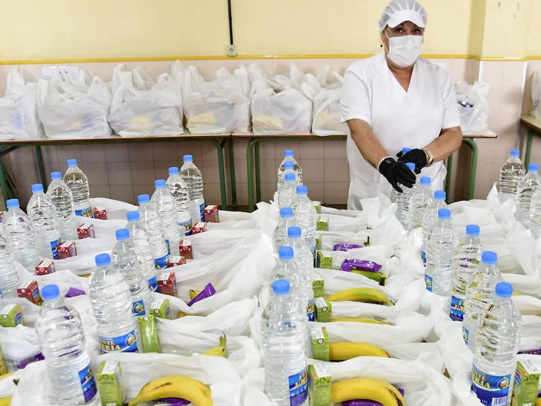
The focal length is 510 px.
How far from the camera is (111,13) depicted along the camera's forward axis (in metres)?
4.44

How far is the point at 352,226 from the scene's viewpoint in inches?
88.5

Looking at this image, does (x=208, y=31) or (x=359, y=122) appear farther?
(x=208, y=31)

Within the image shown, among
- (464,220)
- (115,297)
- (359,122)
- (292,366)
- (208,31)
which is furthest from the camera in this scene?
(208,31)

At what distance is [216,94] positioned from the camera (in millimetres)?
3903

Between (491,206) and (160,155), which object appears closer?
(491,206)

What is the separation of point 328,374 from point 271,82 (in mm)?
3262

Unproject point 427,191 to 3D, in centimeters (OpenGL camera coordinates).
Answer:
(70, 5, -220)

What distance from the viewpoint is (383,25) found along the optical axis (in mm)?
2554

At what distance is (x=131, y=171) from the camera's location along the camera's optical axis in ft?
15.9

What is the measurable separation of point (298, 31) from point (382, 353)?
3.53 m

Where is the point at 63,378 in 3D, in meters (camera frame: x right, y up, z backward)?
(-0.51, -0.44, -1.31)

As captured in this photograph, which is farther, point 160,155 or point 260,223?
point 160,155

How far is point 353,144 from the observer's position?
2.85 metres

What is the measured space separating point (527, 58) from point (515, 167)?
1413 mm

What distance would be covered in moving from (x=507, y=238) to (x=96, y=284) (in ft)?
4.94

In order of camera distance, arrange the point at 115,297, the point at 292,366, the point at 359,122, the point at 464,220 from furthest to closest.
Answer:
the point at 359,122, the point at 464,220, the point at 115,297, the point at 292,366

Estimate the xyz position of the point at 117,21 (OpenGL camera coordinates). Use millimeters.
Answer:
(-1296, 1550, -4459)

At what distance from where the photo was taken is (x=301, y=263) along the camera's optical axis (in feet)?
5.71

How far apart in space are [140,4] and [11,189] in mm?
1916

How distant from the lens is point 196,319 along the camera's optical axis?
1.55 meters

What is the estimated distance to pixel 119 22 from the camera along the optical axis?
4.46 meters

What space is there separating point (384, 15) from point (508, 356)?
6.05 feet
